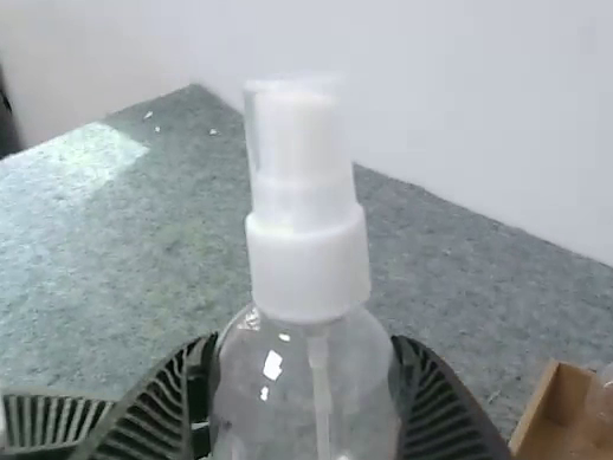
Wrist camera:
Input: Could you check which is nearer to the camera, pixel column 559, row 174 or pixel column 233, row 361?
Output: pixel column 233, row 361
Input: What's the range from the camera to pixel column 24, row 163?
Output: about 54.4 cm
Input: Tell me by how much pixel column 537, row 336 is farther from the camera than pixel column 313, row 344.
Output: about 24.8 cm
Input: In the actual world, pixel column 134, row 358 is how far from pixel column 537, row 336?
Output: about 26.8 cm
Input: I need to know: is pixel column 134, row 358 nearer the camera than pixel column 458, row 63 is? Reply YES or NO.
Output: YES
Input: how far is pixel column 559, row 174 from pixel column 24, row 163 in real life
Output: about 49.6 cm
